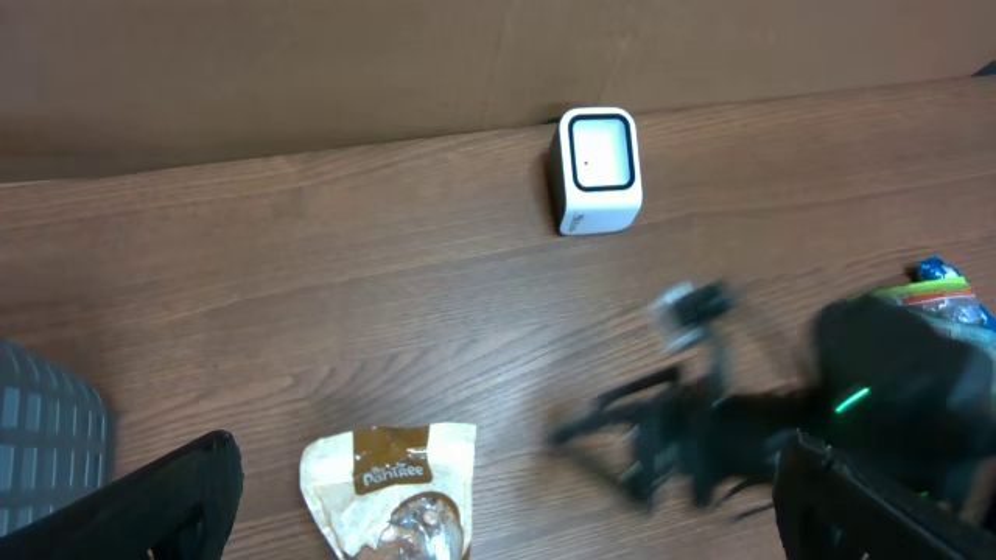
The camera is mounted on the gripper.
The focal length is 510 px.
<question>How far is the grey bin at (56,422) in front of your fingers, counting only the gripper's forward direction (mm)? Use a full sentence.</question>
<answer>The approach-axis offset between the TCP and the grey bin is 206 mm.</answer>
<question>Please report the left/right offset of the grey bin from the gripper. Give it in mm. Use a full sentence.</question>
<answer>Lining my fingers up with the grey bin takes a sideways move of 320 mm left.</answer>
